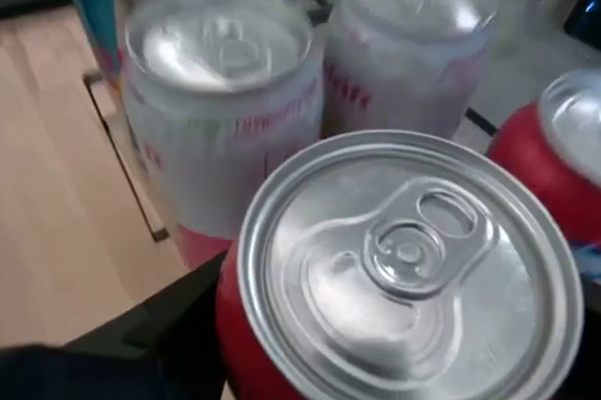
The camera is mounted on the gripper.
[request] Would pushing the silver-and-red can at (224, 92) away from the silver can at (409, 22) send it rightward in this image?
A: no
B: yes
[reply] A
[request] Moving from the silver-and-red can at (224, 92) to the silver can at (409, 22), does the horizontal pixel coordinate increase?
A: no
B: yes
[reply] B
